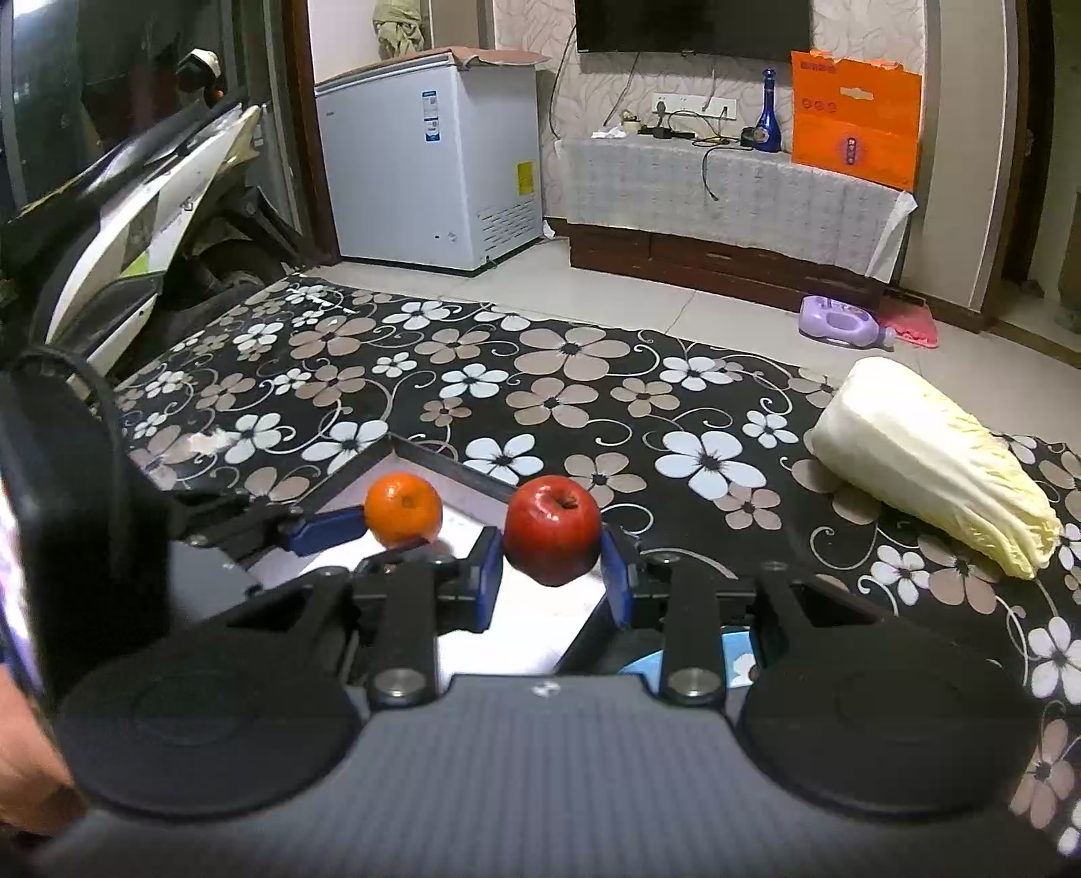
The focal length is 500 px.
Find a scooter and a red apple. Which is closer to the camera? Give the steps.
Scooter: pixel (152, 209), depth ≈ 76.8 cm
Red apple: pixel (553, 519), depth ≈ 13.3 cm
Comparison: 13.3 < 76.8
Closer: red apple
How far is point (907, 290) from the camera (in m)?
1.578
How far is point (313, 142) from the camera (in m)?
1.831
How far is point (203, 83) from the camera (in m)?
0.847
